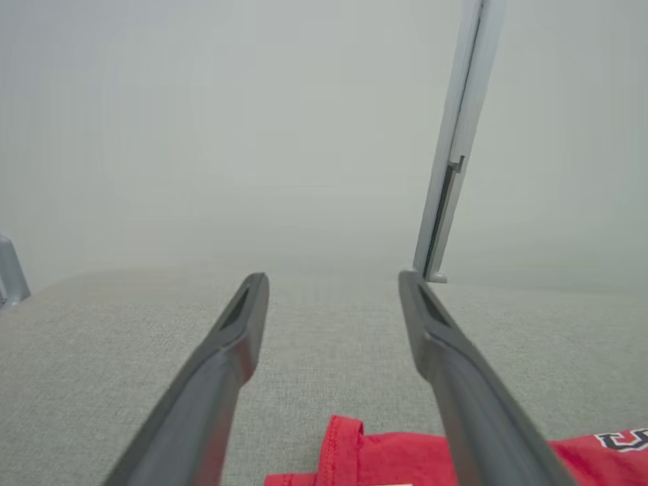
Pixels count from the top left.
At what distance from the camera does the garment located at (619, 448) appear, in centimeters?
I'd estimate 19.0 centimeters.

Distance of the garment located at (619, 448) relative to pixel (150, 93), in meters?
Roughly 0.820 meters in a straight line.

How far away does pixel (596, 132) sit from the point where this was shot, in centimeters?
Pixel (596, 132) sits about 62.0 centimeters away.

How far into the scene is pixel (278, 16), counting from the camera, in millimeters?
Approximately 601 millimeters.

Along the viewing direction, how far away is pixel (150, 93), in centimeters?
I'd estimate 65.7 centimeters.

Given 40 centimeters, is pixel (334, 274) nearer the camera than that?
no

